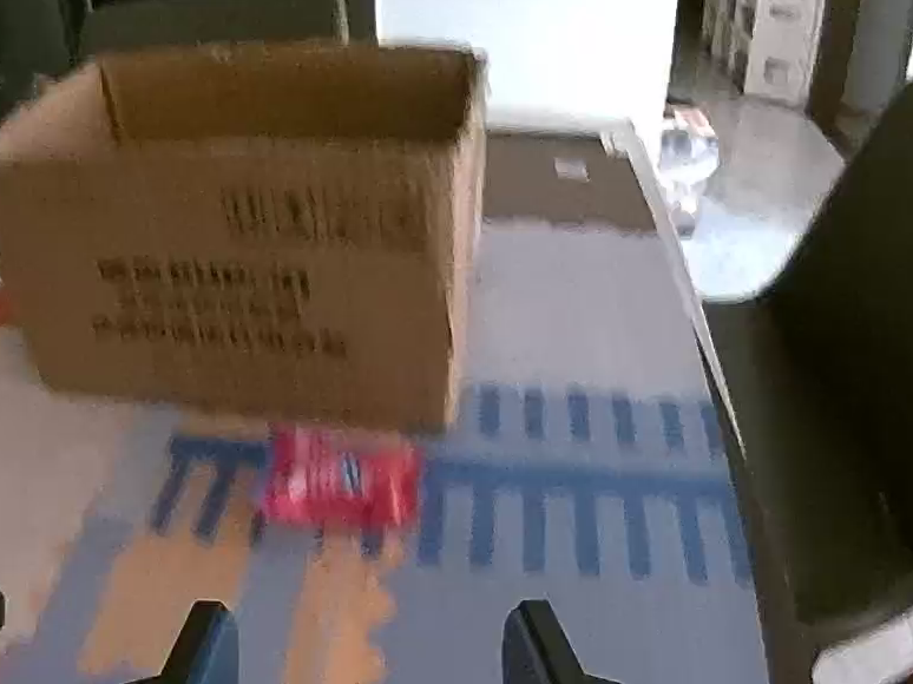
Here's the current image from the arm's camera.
Taking its longest dimension, the small dark red snack packet @ (323, 481) measures about 63 millimeters.
Edge to edge, the small dark red snack packet @ (323, 481) spans 37 millimeters.
Relative to the camera, the cardboard box @ (251, 230) sits at a depth of 286 millimeters.
